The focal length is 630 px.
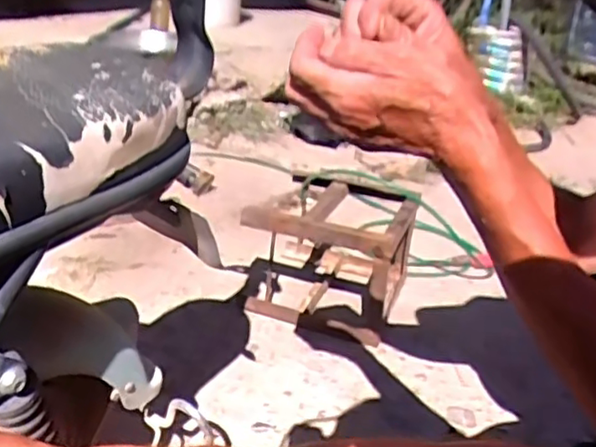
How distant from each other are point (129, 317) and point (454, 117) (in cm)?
41.5

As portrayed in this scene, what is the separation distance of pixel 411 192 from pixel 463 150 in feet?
2.890

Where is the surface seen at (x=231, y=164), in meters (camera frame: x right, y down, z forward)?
(-0.200, -0.177, 1.894)

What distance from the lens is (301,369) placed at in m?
1.077

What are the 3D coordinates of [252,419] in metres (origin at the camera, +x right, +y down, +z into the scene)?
(-0.069, 0.298, 0.957)

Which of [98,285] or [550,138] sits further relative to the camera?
[550,138]

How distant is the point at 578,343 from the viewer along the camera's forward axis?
406 millimetres

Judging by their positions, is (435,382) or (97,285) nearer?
(435,382)

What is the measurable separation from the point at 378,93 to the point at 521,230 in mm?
122

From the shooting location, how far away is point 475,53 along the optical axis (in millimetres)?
2331

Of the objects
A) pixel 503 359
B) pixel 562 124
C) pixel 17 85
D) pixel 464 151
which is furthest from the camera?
pixel 562 124

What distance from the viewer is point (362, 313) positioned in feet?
4.231

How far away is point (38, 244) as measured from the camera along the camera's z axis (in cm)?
38.1

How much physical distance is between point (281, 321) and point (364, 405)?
0.256 meters

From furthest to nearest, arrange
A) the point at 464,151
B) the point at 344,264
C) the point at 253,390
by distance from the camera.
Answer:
1. the point at 344,264
2. the point at 253,390
3. the point at 464,151

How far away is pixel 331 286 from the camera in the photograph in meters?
1.326

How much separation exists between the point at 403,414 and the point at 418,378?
9.1 centimetres

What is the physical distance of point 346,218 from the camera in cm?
152.0

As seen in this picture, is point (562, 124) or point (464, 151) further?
point (562, 124)

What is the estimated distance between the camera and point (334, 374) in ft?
3.508

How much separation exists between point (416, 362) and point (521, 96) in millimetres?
1649

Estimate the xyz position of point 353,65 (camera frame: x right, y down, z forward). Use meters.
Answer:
(0.035, -0.100, 0.399)

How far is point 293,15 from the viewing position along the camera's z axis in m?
2.349
